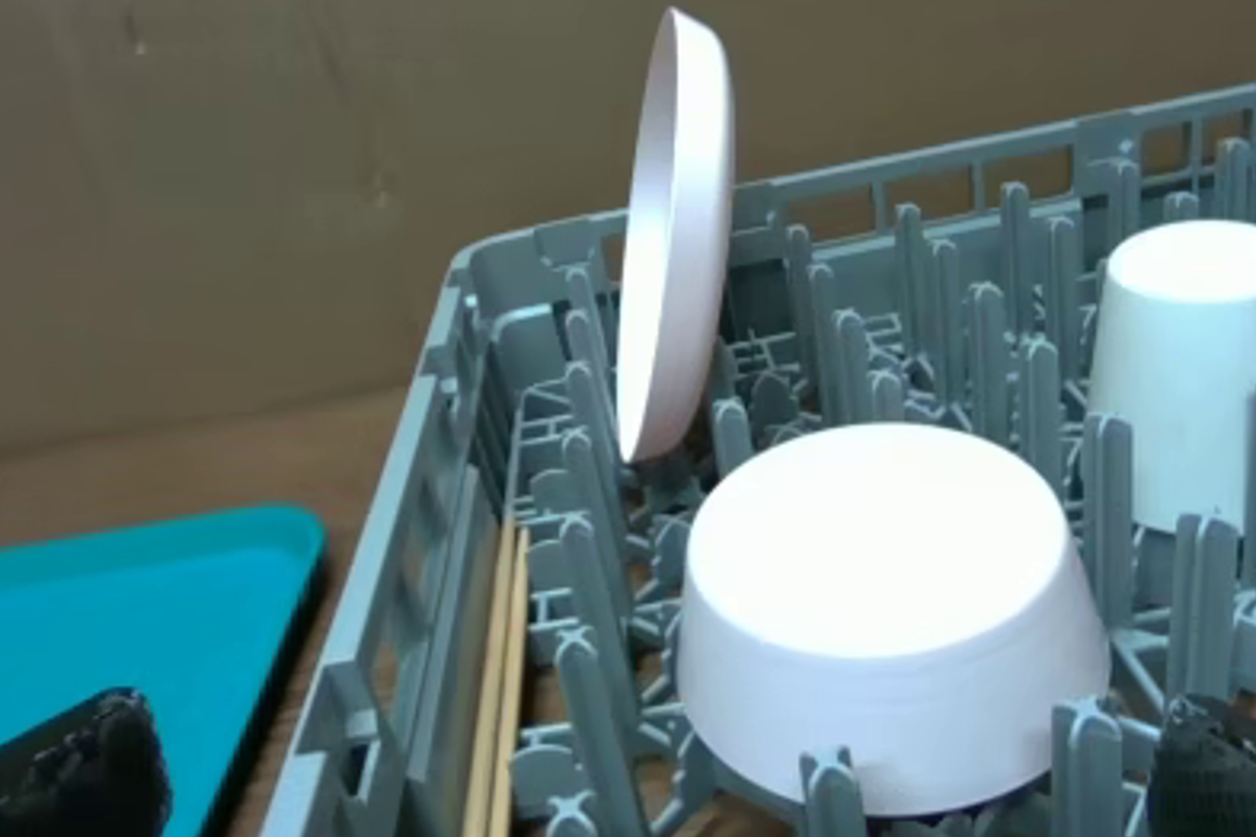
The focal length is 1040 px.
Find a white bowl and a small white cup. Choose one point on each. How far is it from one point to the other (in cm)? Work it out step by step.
White bowl: at (893, 640), depth ~ 23.7 cm
Small white cup: at (1206, 321), depth ~ 30.8 cm
Difference in the image plane ~ 13.4 cm
Depth difference = 30.8 - 23.7 = 7.1 cm
Distance = sqrt(difference in the image plane**2 + depth difference**2) = sqrt(13.4**2 + 7.1**2) = 15.2 cm
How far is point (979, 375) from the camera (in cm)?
41.7
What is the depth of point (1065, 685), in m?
0.25
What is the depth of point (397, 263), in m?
0.61
